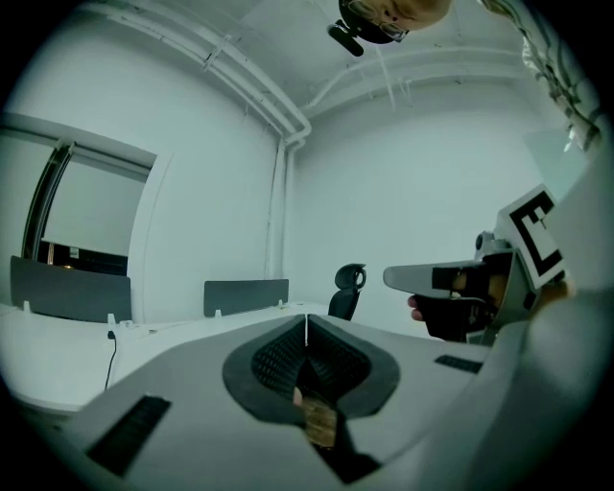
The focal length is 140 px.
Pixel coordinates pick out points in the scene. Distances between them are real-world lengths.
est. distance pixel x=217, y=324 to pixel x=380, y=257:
1325 mm
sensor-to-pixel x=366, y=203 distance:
1330 mm
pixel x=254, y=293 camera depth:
1067 mm
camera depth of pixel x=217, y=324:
704 mm
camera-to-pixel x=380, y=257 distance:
1208 mm
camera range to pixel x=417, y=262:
1042 mm
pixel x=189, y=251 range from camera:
795 mm
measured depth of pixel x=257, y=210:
1316 mm
